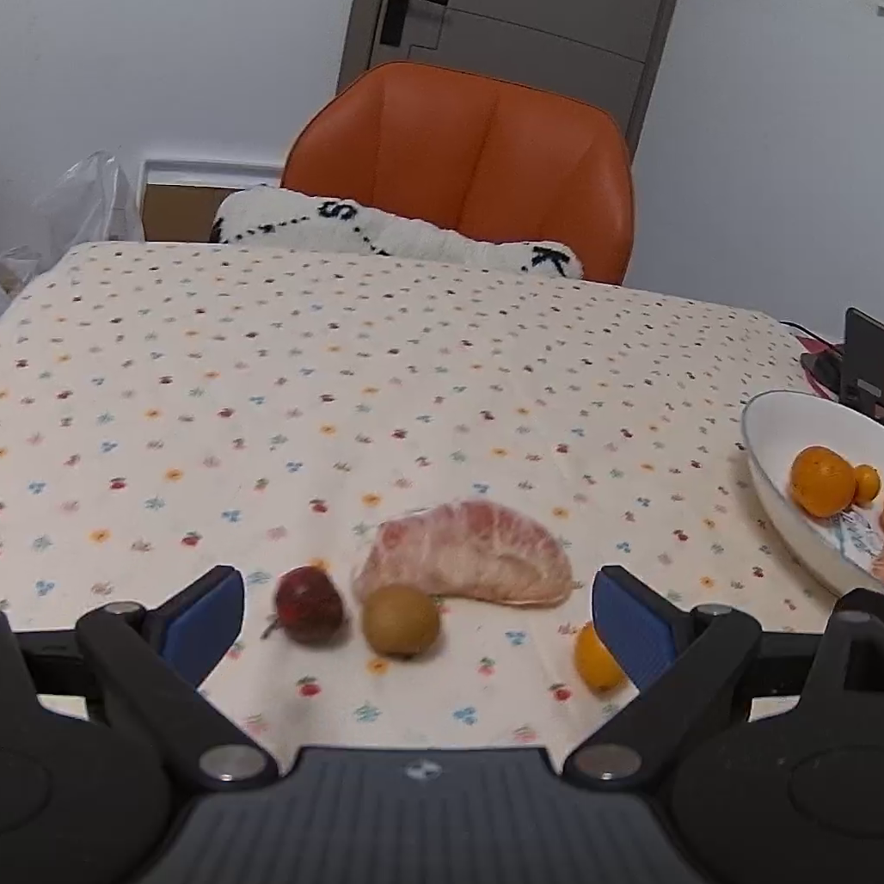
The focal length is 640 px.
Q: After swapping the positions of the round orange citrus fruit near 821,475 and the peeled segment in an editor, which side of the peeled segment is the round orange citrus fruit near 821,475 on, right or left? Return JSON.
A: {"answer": "left"}
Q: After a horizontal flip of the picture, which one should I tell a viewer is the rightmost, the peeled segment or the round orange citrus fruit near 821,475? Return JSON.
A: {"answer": "the peeled segment"}
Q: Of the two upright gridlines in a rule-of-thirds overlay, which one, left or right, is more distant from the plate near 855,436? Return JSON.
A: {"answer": "left"}
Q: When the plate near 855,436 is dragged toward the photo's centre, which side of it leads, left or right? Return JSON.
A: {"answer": "left"}
